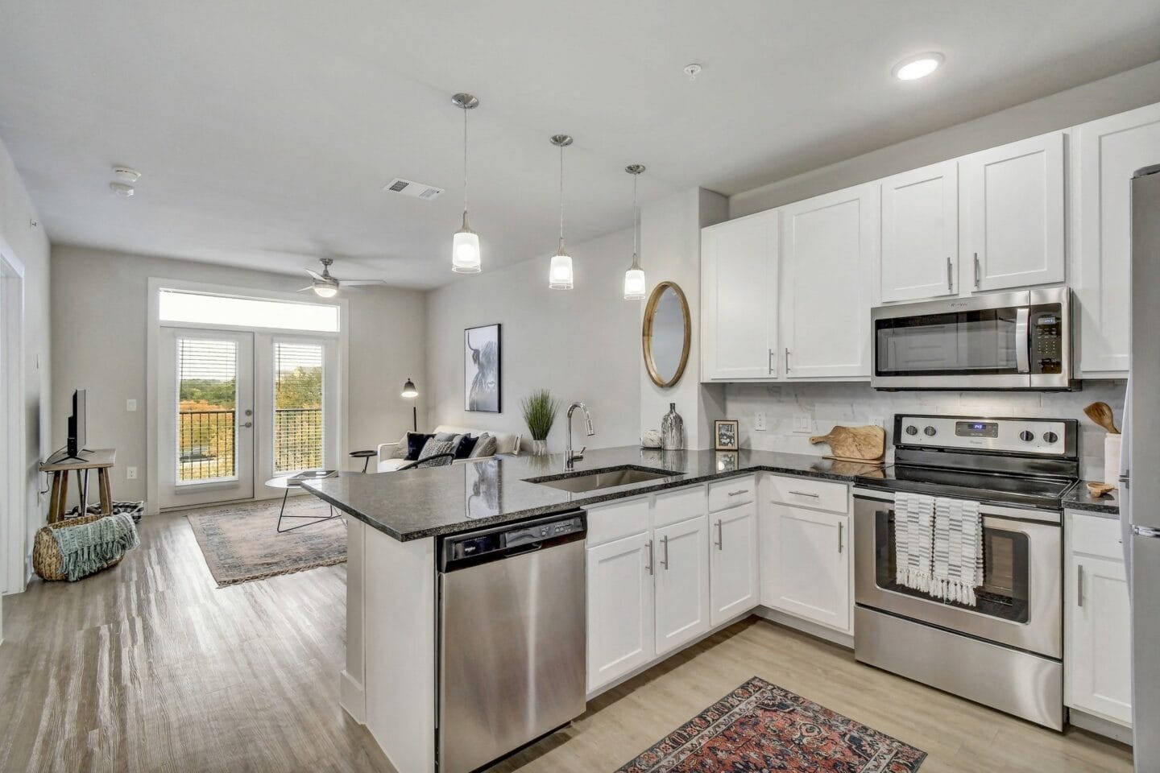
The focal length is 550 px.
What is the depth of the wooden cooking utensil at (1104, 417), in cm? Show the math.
Opposite edges: (1090, 403), (1120, 433)
Physical size ≈ 16.7 cm
Apparent size = √((1120 - 1090)² + (433 - 403)²) = 42 px
Depth = focal length · physical size / apparent size = 550 · 16.7 / 42 = 218.7 cm
